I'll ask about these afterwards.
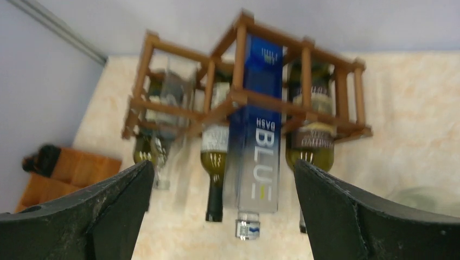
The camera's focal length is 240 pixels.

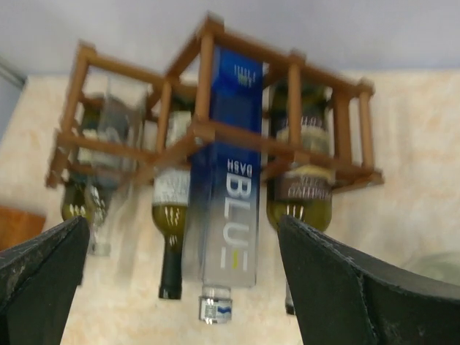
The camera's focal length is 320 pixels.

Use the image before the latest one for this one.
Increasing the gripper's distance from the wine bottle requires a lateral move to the left.
